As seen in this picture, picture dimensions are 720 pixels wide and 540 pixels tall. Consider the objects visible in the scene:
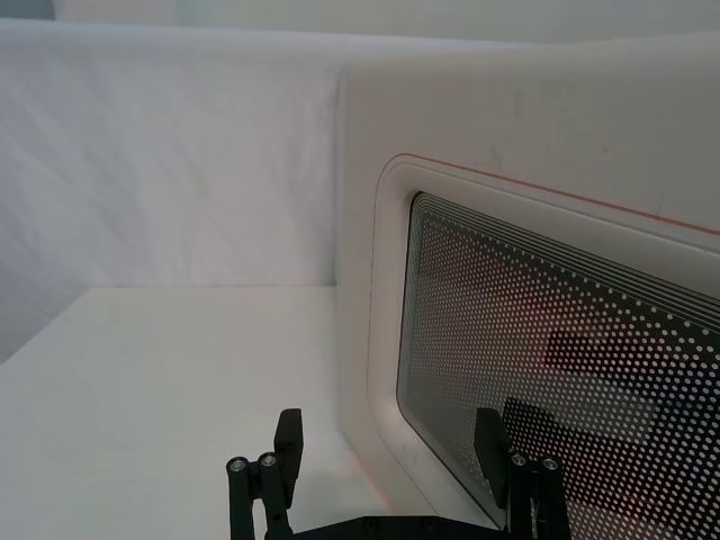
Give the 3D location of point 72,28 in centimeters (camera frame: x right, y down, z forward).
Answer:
(-28.9, -23.9, 43.7)

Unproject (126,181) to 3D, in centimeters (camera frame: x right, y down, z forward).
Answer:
(-26.6, -9.9, 49.6)

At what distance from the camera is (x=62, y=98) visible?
0.46 metres

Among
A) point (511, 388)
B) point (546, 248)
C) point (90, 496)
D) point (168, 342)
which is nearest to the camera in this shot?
point (546, 248)

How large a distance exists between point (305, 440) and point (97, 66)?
16.55 inches

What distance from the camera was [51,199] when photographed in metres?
0.49

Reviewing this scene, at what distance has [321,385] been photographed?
0.39 m

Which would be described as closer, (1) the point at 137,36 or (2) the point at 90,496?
(2) the point at 90,496

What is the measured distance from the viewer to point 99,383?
377 mm

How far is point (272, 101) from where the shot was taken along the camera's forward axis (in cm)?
48.0

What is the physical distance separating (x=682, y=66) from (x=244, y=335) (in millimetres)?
423

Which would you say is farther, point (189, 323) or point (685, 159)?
point (189, 323)

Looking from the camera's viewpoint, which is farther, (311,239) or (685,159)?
(311,239)

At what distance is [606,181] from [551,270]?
0.136 feet

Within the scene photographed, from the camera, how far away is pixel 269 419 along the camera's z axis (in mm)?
352

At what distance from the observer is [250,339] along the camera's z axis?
453 millimetres

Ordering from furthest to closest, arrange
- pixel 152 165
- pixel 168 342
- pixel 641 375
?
pixel 152 165 → pixel 168 342 → pixel 641 375

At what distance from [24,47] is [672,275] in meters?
0.57

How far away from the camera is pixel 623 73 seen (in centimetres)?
10.7

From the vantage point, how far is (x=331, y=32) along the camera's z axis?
1.812ft

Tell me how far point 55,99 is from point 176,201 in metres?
0.15

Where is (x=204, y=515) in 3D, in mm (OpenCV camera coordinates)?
(-99, 152, 274)

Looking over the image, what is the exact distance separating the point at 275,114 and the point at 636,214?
439mm
